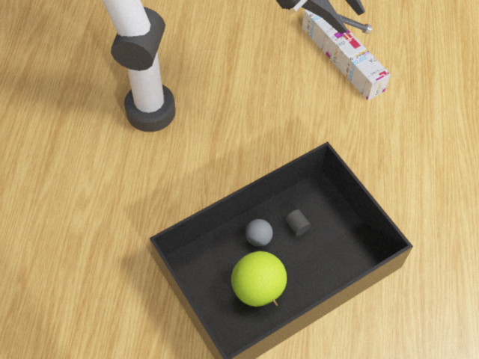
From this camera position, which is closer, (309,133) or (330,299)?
(330,299)

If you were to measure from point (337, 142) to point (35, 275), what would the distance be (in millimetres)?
507

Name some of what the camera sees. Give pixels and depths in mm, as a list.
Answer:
- ball (259,232): 982 mm
- bolt (364,28): 864 mm

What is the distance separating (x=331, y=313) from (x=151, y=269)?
264 mm

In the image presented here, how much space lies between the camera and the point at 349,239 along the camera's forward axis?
102.0 cm

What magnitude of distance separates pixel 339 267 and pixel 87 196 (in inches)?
15.57

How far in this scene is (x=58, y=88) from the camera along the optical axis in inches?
45.48

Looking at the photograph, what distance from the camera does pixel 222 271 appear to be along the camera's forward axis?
39.10 inches

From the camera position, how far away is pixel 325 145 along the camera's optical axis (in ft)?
3.335

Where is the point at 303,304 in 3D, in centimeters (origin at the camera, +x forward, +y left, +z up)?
(96.9, -9.0, -17.7)

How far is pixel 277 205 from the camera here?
41.23 inches

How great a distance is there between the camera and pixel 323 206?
3.437ft

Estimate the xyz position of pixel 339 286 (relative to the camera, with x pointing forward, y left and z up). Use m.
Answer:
(0.984, -0.143, -0.152)

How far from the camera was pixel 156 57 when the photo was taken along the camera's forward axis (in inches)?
39.44

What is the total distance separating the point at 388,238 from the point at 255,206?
0.203 m

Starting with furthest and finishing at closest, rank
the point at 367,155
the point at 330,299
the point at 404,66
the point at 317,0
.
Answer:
1. the point at 404,66
2. the point at 367,155
3. the point at 330,299
4. the point at 317,0

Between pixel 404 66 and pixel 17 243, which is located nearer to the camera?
pixel 17 243

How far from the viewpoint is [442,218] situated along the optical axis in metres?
1.043
